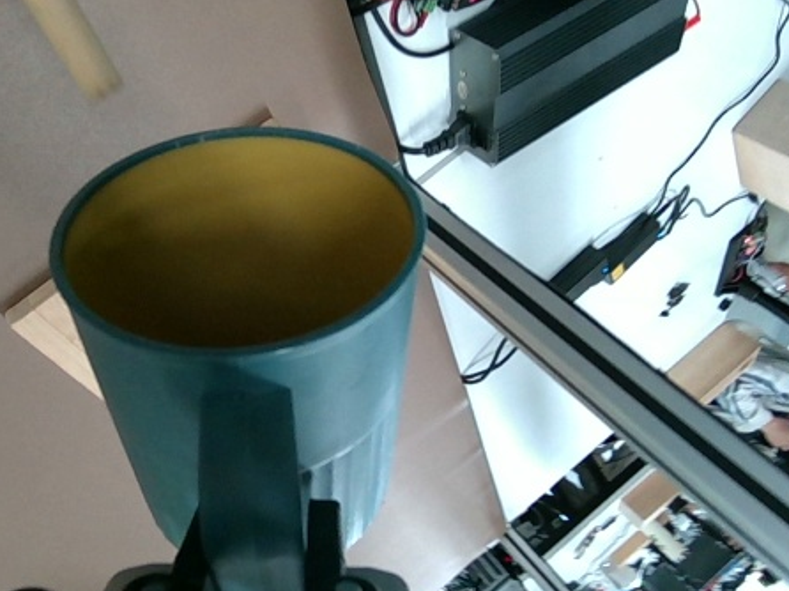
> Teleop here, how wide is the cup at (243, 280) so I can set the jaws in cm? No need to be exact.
7 cm
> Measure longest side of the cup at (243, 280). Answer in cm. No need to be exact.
11 cm
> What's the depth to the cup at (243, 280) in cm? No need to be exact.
19 cm
